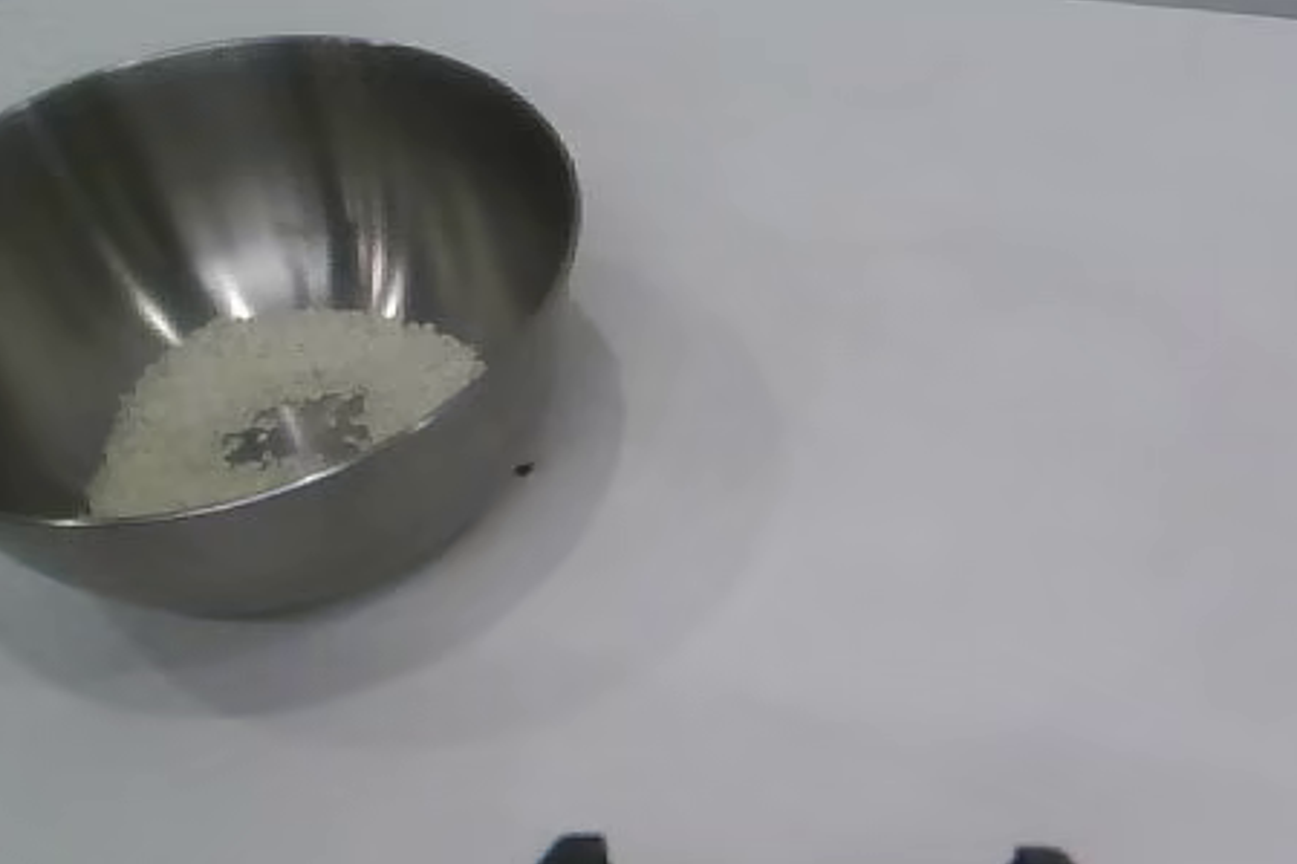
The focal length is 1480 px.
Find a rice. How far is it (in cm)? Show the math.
Position in the image: (264, 403)
Opposite edges: (109, 443), (459, 343)
Apparent size = √((459 - 109)² + (443 - 343)²) = 364 px
True size ≈ 8.9 cm
Distance = focal length × true size / apparent size = 1480 × 8.9 / 364 = 36.2 cm
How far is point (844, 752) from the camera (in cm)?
32.1
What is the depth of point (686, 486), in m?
0.372
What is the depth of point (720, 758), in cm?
32.1
